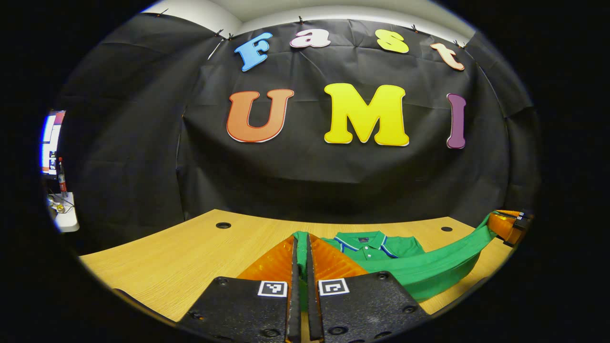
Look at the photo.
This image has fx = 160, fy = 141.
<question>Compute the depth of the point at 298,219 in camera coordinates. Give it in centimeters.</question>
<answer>60.9cm</answer>
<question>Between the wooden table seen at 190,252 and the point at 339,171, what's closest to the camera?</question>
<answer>the wooden table seen at 190,252</answer>
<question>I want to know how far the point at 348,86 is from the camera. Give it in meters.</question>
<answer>0.524m</answer>
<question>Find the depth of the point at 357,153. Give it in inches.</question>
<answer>21.5in</answer>
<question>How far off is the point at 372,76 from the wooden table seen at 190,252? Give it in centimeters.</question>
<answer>94.2cm</answer>
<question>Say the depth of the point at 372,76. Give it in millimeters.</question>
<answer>485mm</answer>
